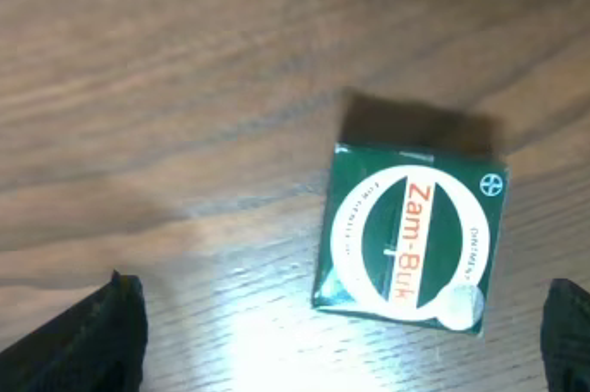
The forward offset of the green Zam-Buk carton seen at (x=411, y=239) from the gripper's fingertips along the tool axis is 9.2 centimeters.
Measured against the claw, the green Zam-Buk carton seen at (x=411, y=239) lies right.
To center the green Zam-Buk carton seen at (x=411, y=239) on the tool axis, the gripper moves 2.4 centimeters right and 5.1 centimeters down.
